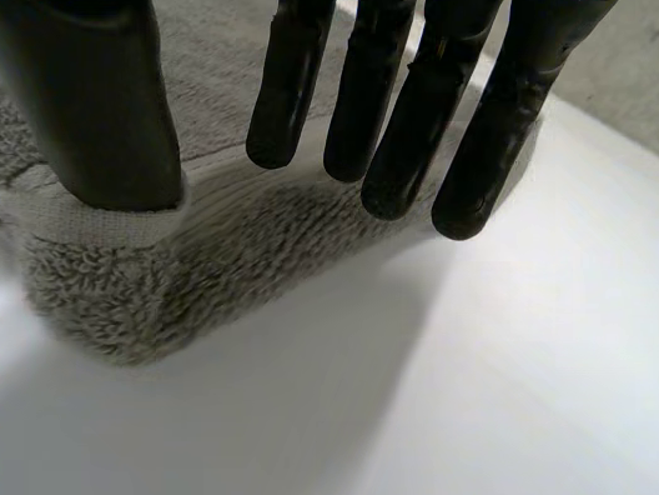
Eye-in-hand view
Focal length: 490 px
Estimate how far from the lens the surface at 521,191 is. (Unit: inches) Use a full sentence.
The surface at 521,191 appears at a camera distance of 11.9 in.
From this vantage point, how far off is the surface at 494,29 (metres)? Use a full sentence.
From the viewpoint of this photo, the surface at 494,29 is 0.603 m away.
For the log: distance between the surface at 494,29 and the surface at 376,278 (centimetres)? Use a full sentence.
In the real scene, the surface at 494,29 and the surface at 376,278 are separated by 54.2 cm, point to point.
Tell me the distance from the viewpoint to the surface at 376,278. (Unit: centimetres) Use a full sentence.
The distance from the camera to the surface at 376,278 is 17.7 cm.
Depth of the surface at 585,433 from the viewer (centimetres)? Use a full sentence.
The camera sees the surface at 585,433 at a depth of 17.0 cm.
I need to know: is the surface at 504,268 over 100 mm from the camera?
yes
